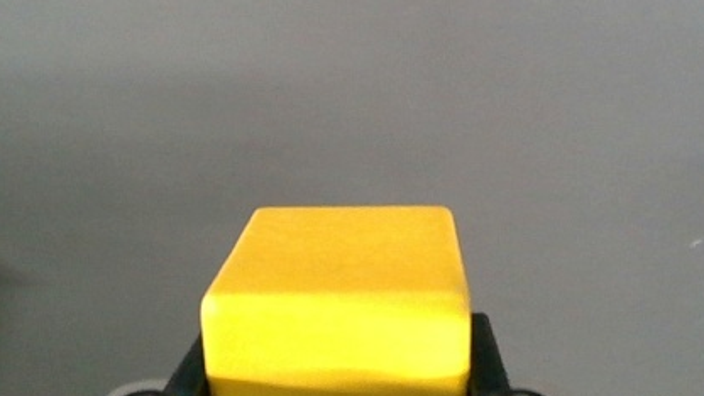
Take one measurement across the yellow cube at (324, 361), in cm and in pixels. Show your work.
Actual size: about 4.9 cm
Edge pixels: (203, 361), (471, 361)
Size in pixels = 471 - 203 = 268 px
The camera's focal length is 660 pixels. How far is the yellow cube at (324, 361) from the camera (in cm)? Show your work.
Depth = focal length * actual size / size in pixels = 660 * 4.9 / 268 = 12.1 cm
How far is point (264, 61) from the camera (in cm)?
49.3
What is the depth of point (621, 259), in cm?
51.7
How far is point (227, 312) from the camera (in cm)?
11.8
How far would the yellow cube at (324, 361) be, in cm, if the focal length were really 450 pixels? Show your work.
Depth = focal length * actual size / size in pixels = 450 * 4.9 / 268 = 8.2 cm
